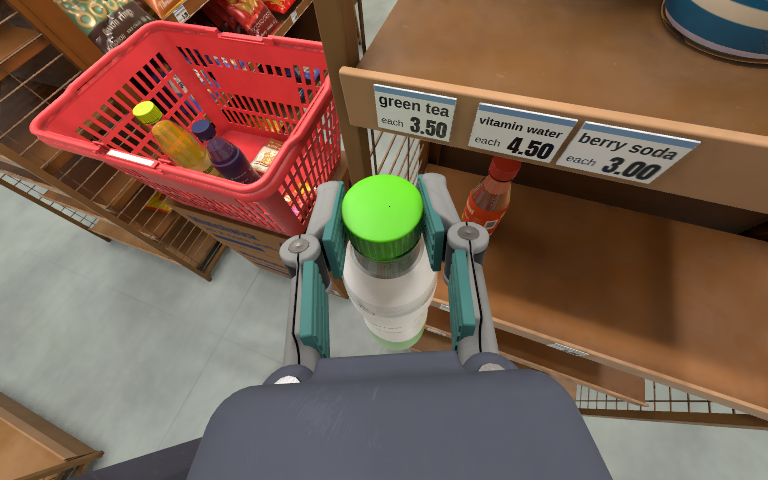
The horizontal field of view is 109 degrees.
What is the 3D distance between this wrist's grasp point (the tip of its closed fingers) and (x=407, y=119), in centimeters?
6.1

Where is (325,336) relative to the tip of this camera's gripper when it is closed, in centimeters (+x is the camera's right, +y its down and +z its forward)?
(-1.9, 4.5, -4.3)

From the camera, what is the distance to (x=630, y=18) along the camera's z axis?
165 mm

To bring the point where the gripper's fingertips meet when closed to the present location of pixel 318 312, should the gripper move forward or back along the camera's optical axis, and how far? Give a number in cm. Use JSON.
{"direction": "back", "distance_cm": 4.8}

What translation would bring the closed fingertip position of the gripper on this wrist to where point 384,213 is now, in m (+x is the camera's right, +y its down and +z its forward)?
(0.001, 0.001, -0.012)

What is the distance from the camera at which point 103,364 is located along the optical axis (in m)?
1.044

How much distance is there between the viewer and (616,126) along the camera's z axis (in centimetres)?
12.2

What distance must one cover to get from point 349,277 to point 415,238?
0.056 meters

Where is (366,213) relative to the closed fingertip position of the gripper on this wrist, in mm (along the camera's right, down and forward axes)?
(-7, 1, -12)

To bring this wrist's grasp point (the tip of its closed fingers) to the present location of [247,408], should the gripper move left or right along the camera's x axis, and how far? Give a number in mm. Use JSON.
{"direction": "left", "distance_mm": 25}

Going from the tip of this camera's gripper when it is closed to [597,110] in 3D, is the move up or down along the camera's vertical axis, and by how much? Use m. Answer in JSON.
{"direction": "up", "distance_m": 0.044}

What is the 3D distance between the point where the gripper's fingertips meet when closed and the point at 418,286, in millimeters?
51

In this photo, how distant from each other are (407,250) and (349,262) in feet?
0.144

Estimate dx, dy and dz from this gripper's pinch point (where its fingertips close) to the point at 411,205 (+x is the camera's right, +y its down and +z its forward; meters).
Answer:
(0.013, -0.003, -0.011)

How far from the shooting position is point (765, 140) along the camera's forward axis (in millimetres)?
109

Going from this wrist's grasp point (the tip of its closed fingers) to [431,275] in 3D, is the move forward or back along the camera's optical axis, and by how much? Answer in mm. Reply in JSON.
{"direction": "forward", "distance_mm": 31}

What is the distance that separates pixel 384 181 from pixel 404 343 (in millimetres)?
192

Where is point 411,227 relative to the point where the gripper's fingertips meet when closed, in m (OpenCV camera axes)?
(0.012, 0.007, -0.017)

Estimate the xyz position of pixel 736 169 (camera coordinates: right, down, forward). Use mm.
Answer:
(153, -31, 120)

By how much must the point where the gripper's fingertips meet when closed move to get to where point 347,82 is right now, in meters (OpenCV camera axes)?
(-0.020, -0.073, 0.016)
